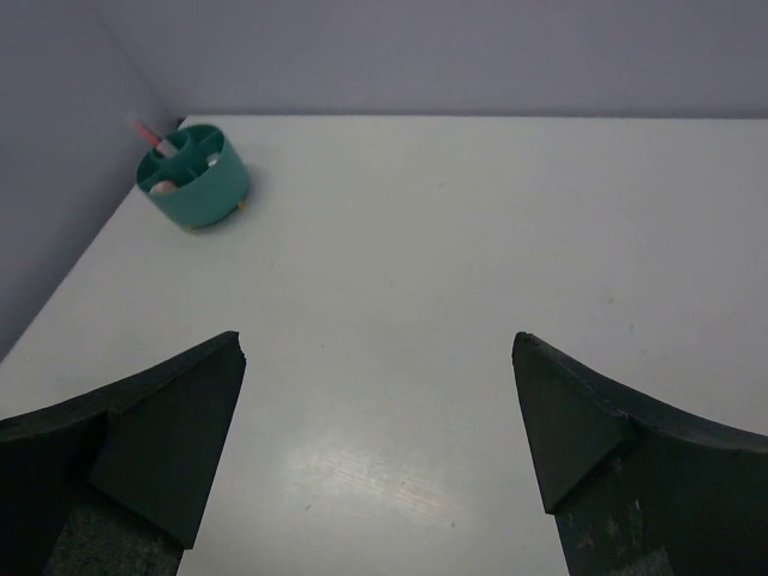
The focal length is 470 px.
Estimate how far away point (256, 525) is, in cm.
47.1
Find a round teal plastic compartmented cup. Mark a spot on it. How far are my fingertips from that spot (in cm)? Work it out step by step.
Where the fingertips would meet: at (375, 345), depth ≈ 14.9 cm
Round teal plastic compartmented cup: at (209, 192), depth ≈ 66.9 cm
Ahead = object depth − fingertip depth = 66.9 − 14.9 = 52.0 cm
Right of the fingertips ≈ -25.8 cm
Down from the fingertips ≈ -15.0 cm
Total distance = √(ahead² + right² + down²) = √(52.0² + (-25.8)² + (-15.0)²) = 60.0 cm
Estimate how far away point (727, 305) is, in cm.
47.2
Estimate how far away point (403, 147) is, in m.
0.723
